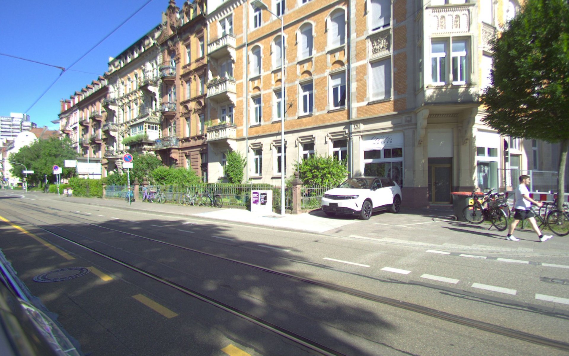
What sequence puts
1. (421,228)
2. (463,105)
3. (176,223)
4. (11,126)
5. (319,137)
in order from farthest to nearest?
(11,126), (319,137), (463,105), (176,223), (421,228)

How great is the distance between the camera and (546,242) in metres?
7.04

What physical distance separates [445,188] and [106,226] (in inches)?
615

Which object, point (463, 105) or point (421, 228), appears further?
point (463, 105)

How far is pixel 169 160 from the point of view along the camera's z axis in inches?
1295

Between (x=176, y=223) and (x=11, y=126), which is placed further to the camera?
(x=11, y=126)

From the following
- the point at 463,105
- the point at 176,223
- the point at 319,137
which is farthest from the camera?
the point at 319,137

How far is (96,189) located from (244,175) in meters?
16.9

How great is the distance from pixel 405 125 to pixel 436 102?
187 centimetres

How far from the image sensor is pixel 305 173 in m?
15.5

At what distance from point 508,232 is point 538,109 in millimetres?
4299

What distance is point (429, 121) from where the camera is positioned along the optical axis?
15.4 meters

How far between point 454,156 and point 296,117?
9969 mm

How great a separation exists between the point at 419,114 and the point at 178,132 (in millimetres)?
24023

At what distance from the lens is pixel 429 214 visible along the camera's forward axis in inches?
454

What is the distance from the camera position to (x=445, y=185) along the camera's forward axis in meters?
15.6

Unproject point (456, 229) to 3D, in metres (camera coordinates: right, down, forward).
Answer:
(5.18, 1.49, 8.70)

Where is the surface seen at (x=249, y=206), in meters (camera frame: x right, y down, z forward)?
(-1.58, 1.47, 15.04)

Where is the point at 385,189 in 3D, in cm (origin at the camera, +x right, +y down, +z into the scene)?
(450, 53, 1264)

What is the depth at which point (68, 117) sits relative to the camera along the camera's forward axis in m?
59.4

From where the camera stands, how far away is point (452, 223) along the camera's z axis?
9706 mm

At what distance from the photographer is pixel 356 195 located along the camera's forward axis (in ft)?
36.7

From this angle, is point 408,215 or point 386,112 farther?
point 386,112
